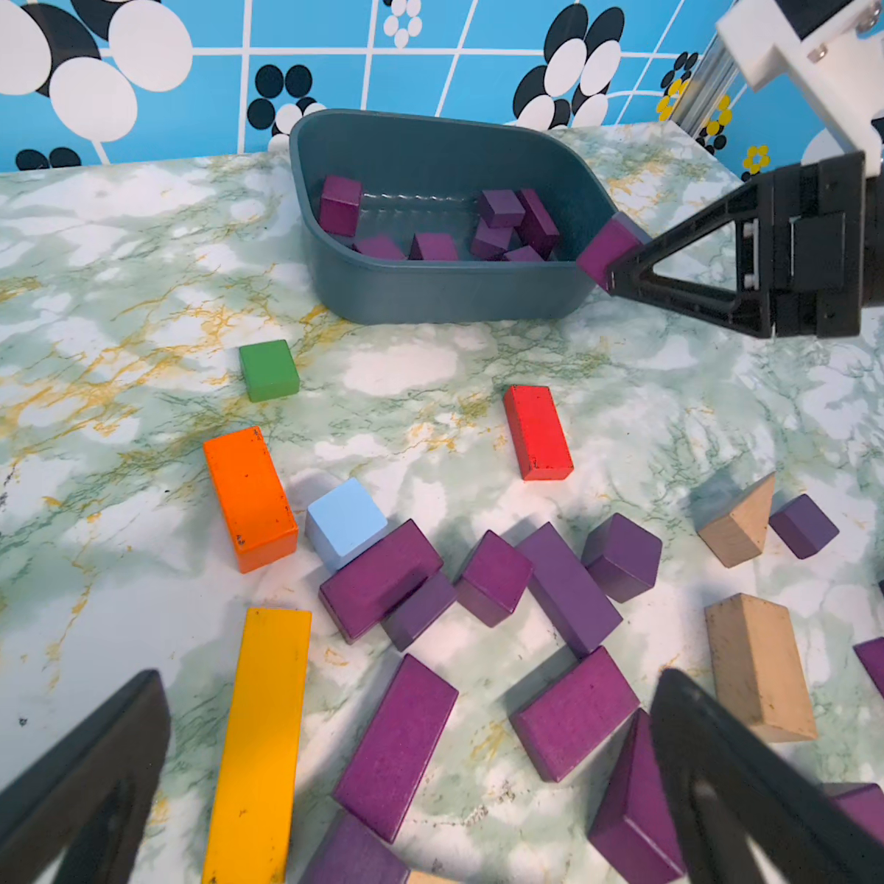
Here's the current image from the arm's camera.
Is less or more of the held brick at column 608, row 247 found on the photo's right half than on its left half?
more

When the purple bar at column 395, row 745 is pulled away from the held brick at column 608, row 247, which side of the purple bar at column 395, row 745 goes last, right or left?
right

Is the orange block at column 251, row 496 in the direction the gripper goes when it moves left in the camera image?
yes

